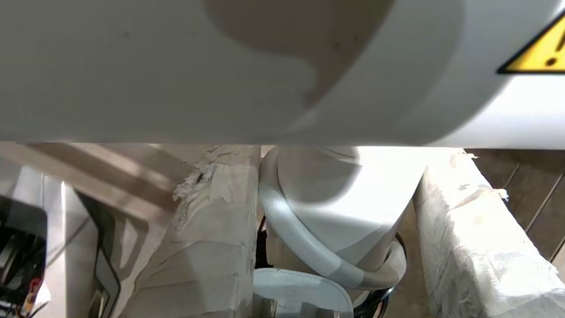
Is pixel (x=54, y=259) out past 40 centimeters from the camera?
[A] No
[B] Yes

B

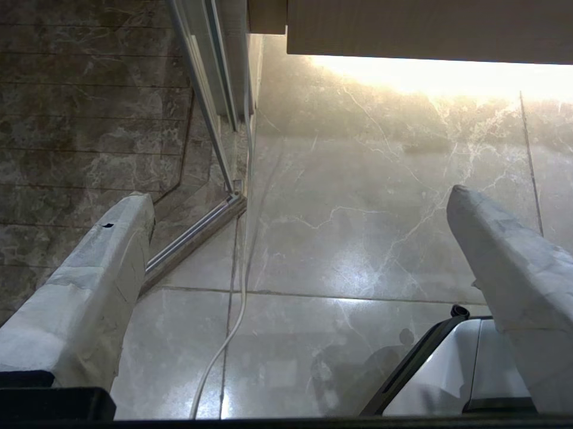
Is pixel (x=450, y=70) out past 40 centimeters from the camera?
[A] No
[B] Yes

B

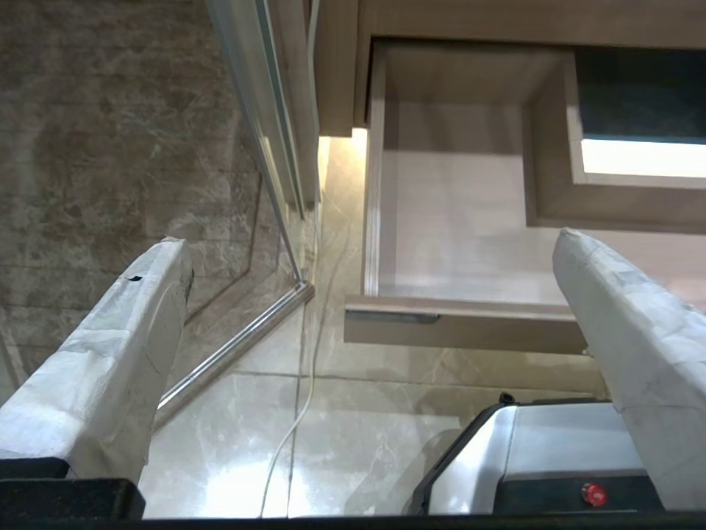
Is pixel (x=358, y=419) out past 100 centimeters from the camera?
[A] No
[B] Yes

A

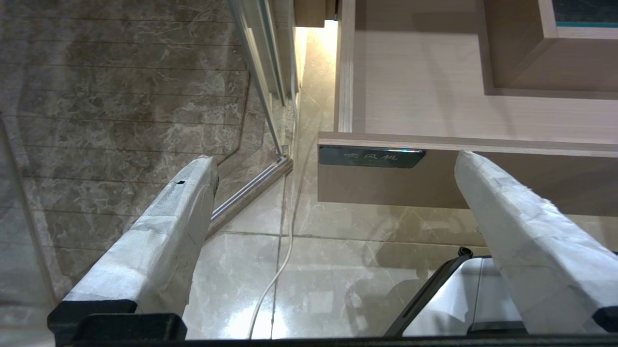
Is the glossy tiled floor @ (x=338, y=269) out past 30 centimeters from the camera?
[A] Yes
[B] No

A

